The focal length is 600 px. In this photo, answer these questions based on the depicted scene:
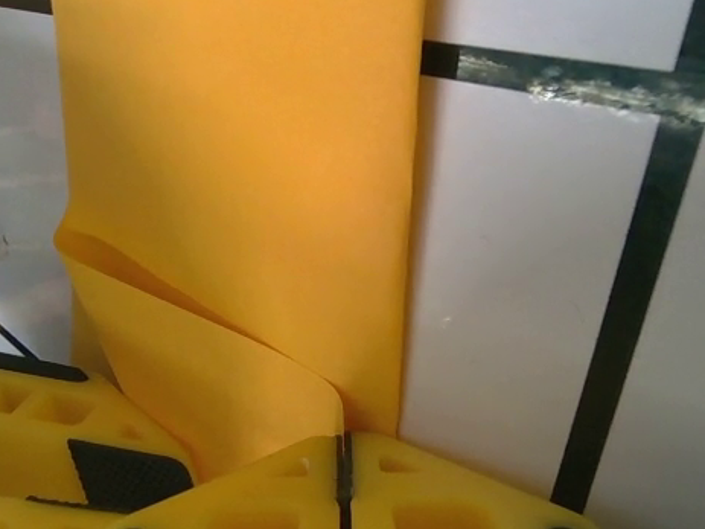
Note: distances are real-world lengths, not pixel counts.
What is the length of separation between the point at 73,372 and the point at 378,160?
9.0cm

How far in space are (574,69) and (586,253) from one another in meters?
0.019

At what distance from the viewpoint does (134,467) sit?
10.7 cm

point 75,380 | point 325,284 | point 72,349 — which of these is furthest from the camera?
point 72,349

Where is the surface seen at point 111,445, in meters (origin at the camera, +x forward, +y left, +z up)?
(0.106, 0.043, -0.032)

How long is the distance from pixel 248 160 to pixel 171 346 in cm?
4.5

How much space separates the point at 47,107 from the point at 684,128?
0.129 m

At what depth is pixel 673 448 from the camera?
64mm

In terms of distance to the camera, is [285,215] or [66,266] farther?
[66,266]

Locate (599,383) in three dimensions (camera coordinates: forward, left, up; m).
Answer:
(0.068, -0.027, -0.013)

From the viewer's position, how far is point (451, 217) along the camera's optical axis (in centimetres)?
7.4

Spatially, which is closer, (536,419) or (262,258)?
(536,419)

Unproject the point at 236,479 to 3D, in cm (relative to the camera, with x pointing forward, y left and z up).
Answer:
(7.5, 1.4, -2.7)

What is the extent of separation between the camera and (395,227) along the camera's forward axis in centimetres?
7.9

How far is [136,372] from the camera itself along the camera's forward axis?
0.419ft

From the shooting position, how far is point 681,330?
6.1 cm

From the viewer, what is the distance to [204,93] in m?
0.095

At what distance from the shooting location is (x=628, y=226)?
62 mm

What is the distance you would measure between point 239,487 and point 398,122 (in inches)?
1.92

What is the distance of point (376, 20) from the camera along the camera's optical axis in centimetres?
7.3

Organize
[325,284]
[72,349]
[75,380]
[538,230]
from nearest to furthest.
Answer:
[538,230]
[325,284]
[75,380]
[72,349]

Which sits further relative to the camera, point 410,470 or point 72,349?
point 72,349

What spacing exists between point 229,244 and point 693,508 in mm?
73
